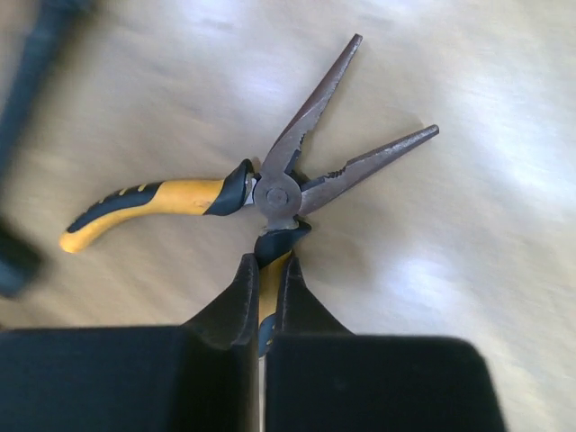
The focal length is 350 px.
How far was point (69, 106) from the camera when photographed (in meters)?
0.142

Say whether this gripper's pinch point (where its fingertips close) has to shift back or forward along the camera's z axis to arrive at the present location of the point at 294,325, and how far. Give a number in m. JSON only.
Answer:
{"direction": "back", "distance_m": 0.071}

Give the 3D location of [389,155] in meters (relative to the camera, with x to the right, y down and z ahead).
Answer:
(0.034, -0.023, 0.122)

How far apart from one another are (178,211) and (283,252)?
4.5 cm

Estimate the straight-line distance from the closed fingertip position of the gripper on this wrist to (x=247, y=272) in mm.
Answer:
29

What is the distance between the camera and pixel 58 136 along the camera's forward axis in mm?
148

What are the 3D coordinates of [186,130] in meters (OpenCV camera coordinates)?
(-0.041, -0.036, 0.139)

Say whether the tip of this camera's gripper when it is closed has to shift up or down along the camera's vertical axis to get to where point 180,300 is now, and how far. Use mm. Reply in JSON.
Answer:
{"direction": "down", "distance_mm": 19}

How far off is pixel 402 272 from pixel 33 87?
16.6 centimetres

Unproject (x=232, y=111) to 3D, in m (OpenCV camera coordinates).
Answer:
(-0.022, -0.042, 0.134)

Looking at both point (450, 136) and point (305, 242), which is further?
point (305, 242)

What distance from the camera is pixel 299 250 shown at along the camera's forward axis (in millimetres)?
149

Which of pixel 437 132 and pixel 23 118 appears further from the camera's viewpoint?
pixel 23 118

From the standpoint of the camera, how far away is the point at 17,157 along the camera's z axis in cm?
15.4

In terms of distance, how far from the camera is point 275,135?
0.135 metres

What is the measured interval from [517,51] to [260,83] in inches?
3.42

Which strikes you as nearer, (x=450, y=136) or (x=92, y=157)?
(x=450, y=136)

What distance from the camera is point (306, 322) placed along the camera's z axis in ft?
0.264

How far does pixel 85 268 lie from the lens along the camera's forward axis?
0.555 ft

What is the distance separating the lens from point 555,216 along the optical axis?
13.0 cm

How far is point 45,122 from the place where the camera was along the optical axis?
146 mm

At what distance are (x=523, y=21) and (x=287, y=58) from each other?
0.077 metres

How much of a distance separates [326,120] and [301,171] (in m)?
0.022

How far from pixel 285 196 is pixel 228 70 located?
5.1 centimetres

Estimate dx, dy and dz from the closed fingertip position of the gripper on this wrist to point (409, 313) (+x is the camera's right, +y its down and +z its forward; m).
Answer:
(0.058, 0.022, 0.003)
